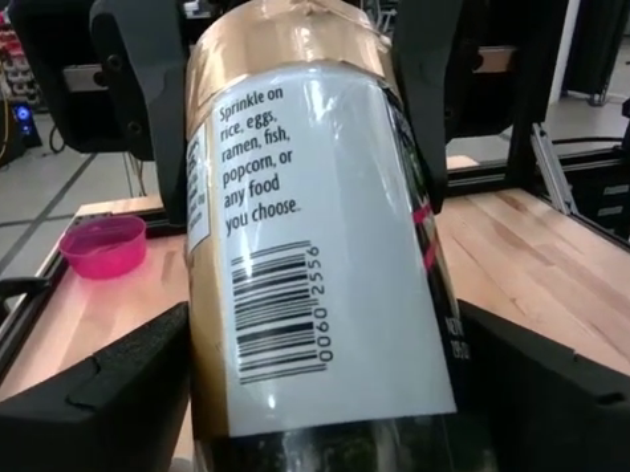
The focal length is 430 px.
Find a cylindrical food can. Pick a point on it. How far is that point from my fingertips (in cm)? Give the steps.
Where the fingertips would meet: pixel (319, 317), depth ≈ 11.0 cm
Cylindrical food can: pixel (333, 352), depth ≈ 6.9 cm
Ahead = object depth − fingertip depth = 6.9 − 11.0 = -4.1 cm
Right of the fingertips ≈ -0.2 cm
Down from the fingertips ≈ -0.2 cm
Straight-line distance = √(ahead² + right² + down²) = √((-4.1)² + (-0.2)² + (-0.2)²) = 4.1 cm
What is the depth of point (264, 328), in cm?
7.3
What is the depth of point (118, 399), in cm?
6.5
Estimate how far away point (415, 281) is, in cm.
7.5
